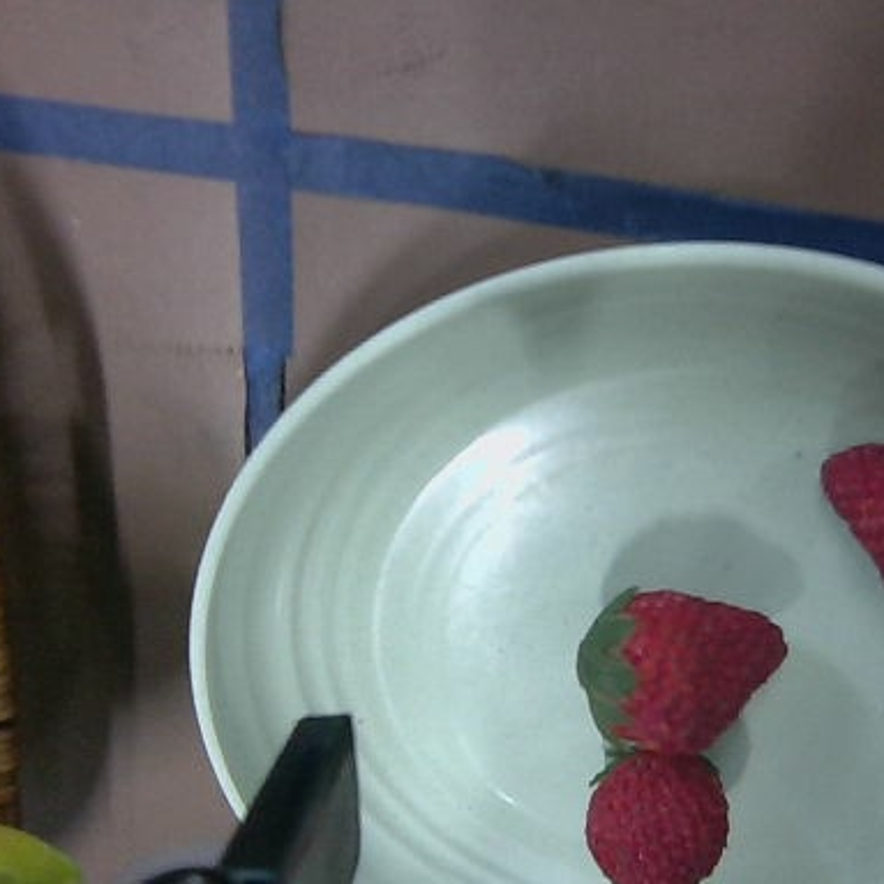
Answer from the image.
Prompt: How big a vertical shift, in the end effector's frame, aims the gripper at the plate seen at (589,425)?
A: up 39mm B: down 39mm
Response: A

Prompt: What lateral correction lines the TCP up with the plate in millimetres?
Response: left 11mm

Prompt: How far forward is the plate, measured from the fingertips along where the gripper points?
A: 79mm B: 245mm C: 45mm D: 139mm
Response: C

